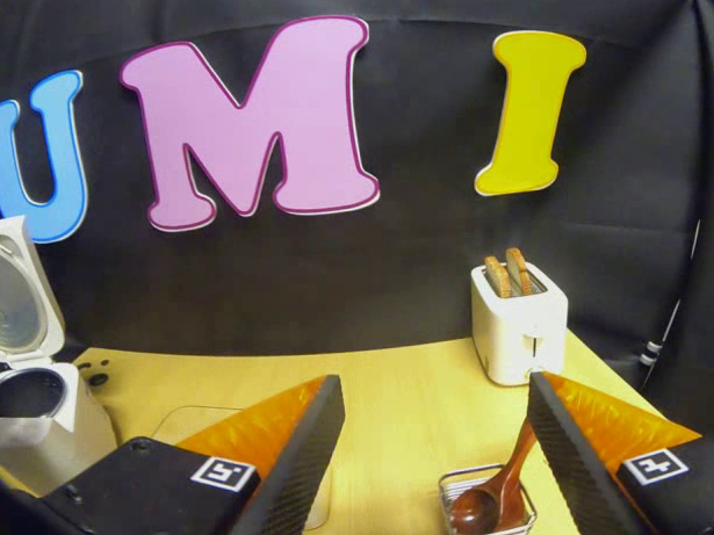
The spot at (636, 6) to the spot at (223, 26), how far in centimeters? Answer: roughly 69.8 centimeters
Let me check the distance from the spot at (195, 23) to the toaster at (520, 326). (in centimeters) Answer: roughly 67.3 centimeters
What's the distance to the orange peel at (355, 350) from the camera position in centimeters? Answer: not in this picture
